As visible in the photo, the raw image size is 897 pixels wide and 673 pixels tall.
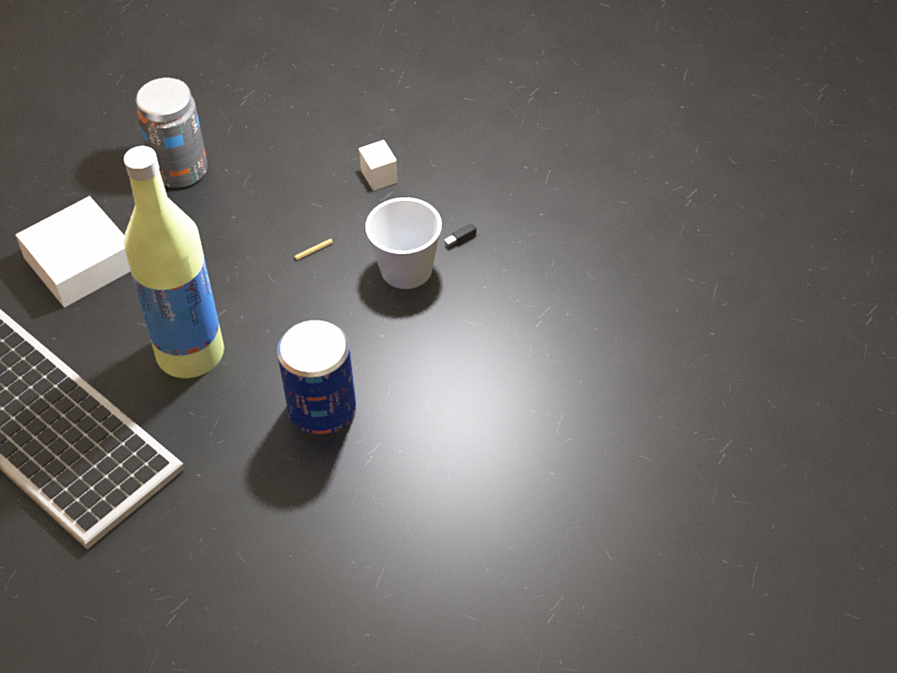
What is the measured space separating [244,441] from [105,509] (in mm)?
163

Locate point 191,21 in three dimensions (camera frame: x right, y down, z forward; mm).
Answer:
(-350, -427, 2007)

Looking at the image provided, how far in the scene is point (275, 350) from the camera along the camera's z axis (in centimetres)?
164.9

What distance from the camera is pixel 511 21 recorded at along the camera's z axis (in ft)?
6.54

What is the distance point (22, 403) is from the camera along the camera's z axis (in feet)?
5.23

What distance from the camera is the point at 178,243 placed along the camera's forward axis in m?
1.48

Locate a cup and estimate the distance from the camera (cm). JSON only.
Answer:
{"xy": [404, 235], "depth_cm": 171.8}

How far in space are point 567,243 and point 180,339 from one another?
1.543 ft

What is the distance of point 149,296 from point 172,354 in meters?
0.09

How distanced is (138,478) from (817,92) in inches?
38.86

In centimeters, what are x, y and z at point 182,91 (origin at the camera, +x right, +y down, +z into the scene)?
(-31.2, -28.8, 173.5)

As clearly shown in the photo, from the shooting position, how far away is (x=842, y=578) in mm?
1455

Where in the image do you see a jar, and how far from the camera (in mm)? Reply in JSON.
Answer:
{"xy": [172, 131], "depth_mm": 1732}

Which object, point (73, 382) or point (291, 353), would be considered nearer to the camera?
point (291, 353)

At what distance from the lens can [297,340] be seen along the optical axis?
1516mm

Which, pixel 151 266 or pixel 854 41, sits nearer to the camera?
pixel 151 266

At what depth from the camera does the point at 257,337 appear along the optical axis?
166.1 centimetres

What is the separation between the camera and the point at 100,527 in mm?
1493

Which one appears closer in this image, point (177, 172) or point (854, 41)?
point (177, 172)
